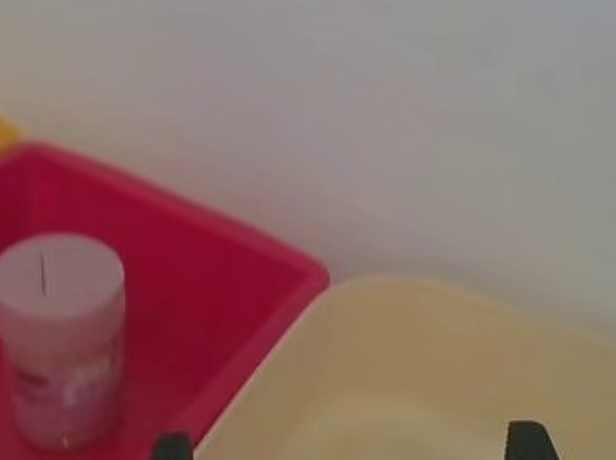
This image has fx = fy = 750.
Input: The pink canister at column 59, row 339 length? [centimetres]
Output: 9.3cm
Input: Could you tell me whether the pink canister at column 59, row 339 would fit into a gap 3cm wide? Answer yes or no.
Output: No
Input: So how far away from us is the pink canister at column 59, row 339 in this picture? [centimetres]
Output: 27.7cm
